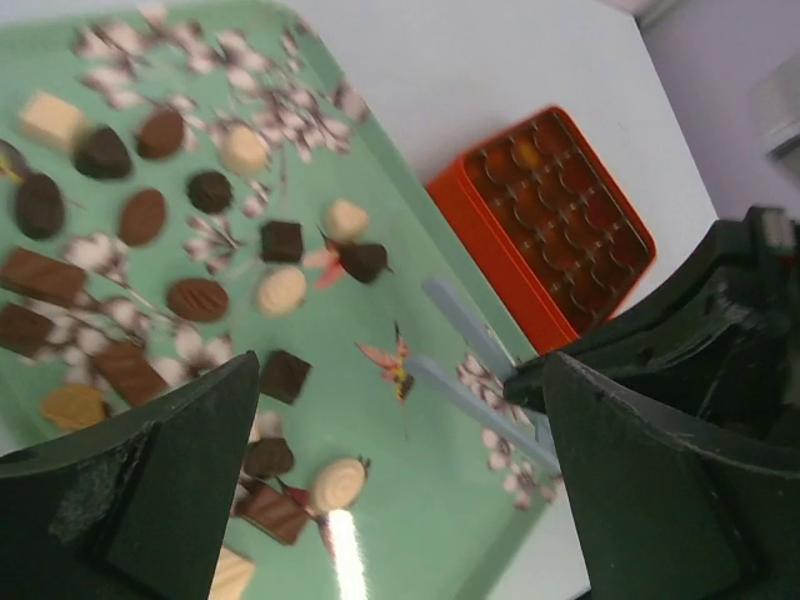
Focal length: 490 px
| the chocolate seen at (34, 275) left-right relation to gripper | left |
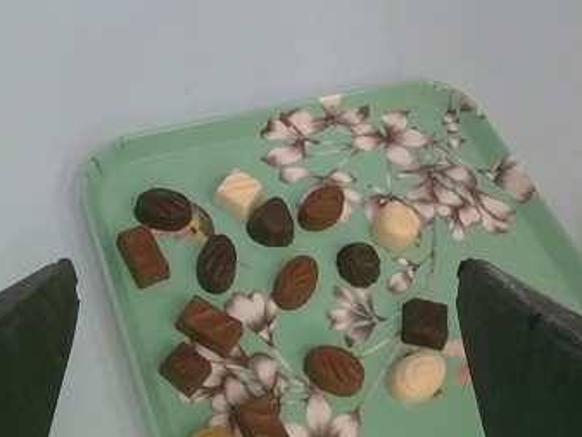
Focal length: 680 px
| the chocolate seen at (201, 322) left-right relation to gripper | left |
